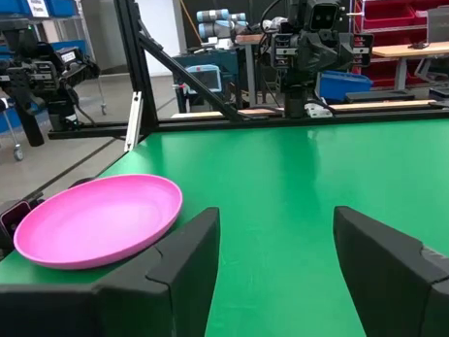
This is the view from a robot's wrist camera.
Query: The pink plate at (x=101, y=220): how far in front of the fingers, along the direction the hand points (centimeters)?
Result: 26.5 cm forward.
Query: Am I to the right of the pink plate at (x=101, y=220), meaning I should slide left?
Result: yes
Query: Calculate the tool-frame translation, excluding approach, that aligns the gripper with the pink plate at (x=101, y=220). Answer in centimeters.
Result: 20.5 cm left / 16.0 cm down.
